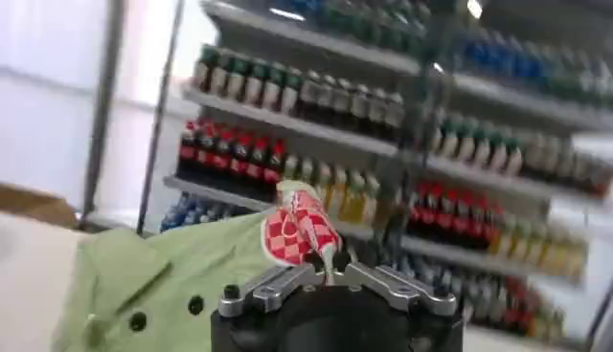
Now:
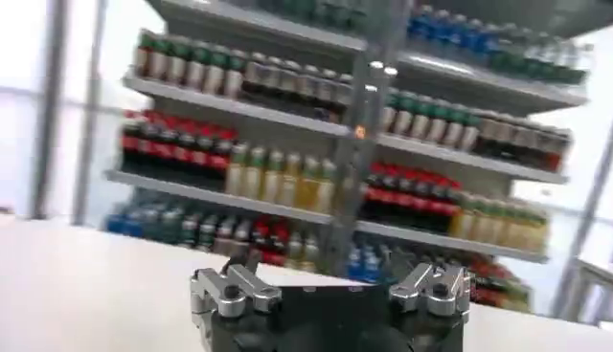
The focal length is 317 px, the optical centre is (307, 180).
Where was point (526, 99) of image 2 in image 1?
[573, 124]
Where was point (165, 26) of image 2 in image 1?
[219, 36]
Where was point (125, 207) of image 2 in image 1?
[178, 209]
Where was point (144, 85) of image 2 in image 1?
[203, 98]
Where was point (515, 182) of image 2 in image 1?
[553, 207]
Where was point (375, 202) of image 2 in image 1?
[419, 221]
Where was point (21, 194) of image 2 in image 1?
[75, 187]
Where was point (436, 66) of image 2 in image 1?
[487, 91]
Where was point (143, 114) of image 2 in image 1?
[199, 124]
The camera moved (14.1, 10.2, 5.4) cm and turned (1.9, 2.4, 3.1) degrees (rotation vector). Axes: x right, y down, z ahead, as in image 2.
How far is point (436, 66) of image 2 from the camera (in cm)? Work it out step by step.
Same point in image 1: (487, 91)
Lens distortion: small
With the camera's turn undone = (487, 91) rotated by (-1.9, -2.4, -3.1) degrees = (464, 95)
Shift in y = 95 − 66 = 29 px
Pixels from centre = 95 − 180 = -85 px
Depth = (focal length × move down − pixels from centre × move ahead) ÷ shift = (317 × 10.2 − (-85) × 5.4) ÷ 29 = (3233.4 − (-459)) ÷ 29 = 3692.4 ÷ 29 = 127.3 cm
